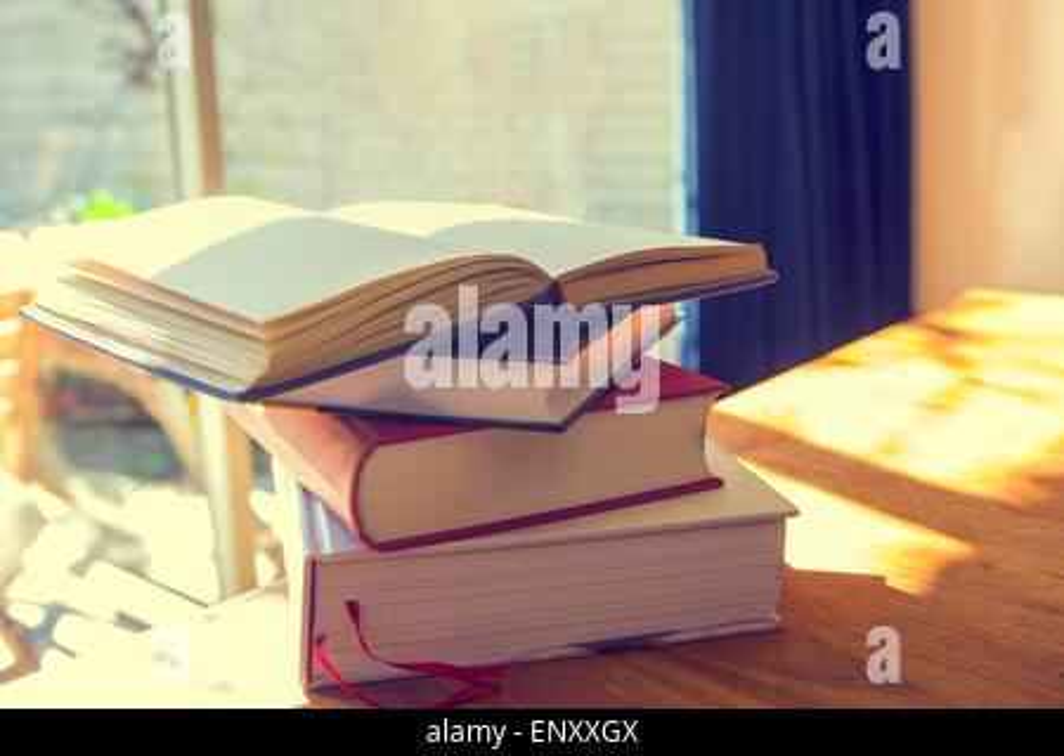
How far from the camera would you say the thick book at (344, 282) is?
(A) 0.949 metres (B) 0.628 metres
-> (B)
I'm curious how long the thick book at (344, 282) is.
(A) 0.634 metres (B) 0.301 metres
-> (B)
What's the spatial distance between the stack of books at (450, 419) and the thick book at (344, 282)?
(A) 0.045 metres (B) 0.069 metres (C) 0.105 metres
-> (B)
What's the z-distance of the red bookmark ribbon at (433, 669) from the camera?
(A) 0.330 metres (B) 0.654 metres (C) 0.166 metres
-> (B)
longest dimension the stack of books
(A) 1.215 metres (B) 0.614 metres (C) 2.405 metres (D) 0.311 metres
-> (D)
